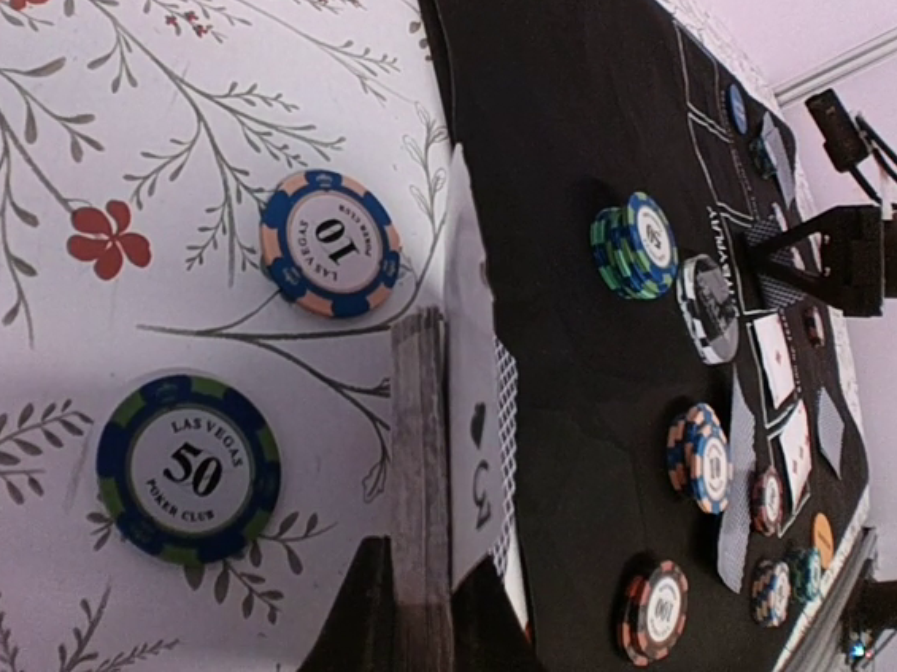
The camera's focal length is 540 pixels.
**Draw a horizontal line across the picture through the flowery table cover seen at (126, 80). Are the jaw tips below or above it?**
Below.

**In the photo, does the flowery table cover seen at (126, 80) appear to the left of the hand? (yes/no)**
Yes.

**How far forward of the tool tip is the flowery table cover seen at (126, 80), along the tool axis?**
Approximately 6.3 cm.

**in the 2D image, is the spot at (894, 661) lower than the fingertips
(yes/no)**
Yes.

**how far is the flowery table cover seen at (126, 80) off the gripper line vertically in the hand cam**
Up 8.3 cm.

